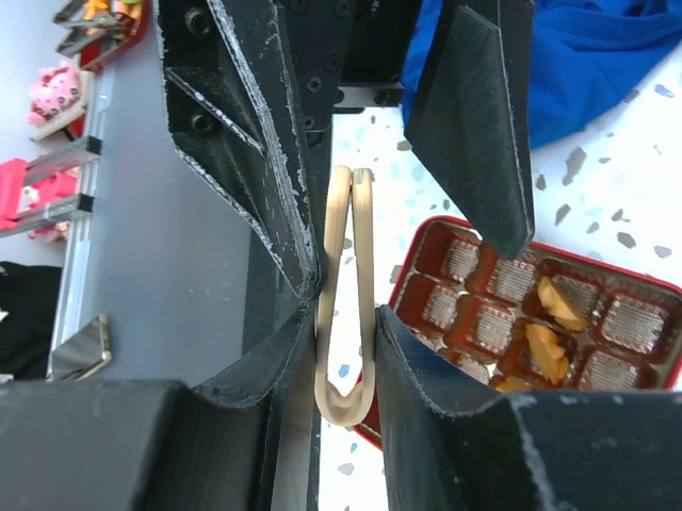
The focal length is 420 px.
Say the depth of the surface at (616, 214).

30.5 cm

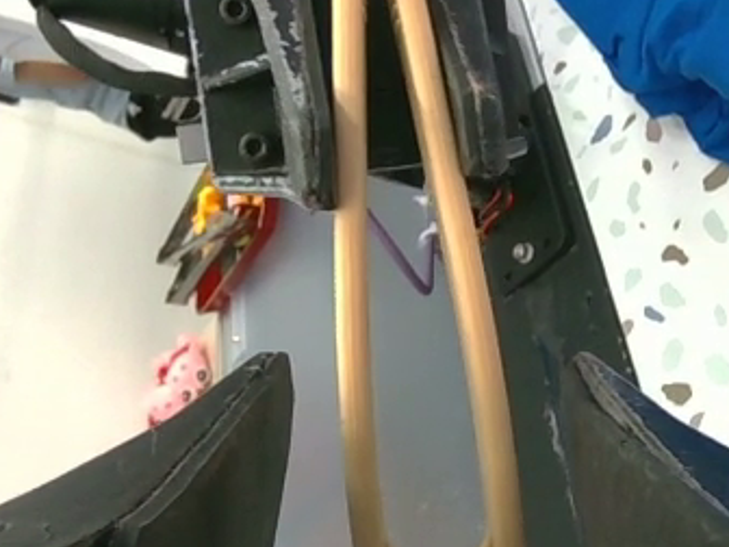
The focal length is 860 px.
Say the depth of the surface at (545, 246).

53.4 cm

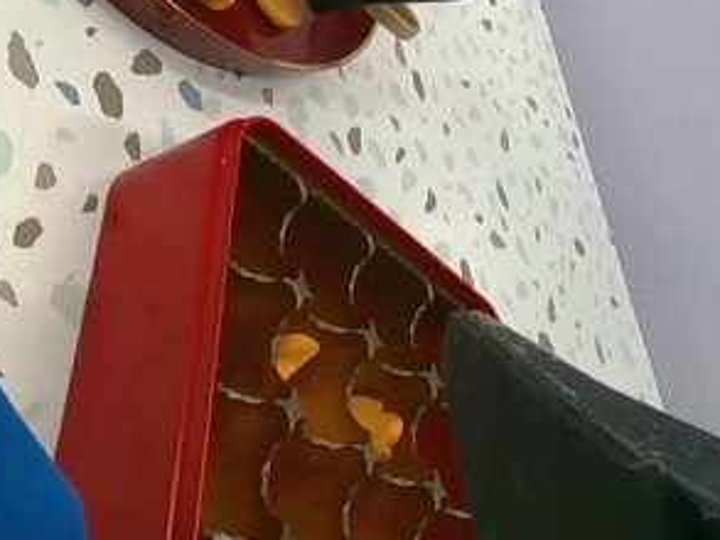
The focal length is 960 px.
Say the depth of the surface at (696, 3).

84.3 cm

